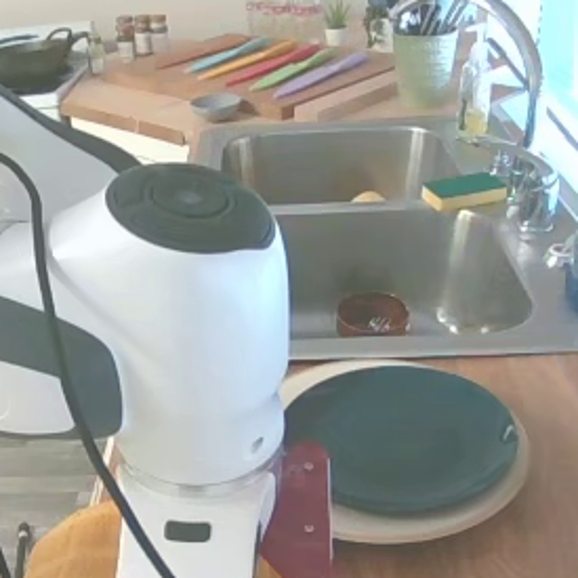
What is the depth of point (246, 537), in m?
0.385
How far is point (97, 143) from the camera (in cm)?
44.9
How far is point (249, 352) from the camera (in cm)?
34.3
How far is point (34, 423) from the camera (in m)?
0.367
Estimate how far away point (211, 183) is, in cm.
34.7
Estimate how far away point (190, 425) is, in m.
0.365
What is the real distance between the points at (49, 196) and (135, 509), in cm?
16.1
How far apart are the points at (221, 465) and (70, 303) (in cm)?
10.5
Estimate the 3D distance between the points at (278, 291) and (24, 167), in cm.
17.4
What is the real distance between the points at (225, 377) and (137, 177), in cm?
9.2
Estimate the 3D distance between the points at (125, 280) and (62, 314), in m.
0.035
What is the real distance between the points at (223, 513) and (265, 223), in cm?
14.1
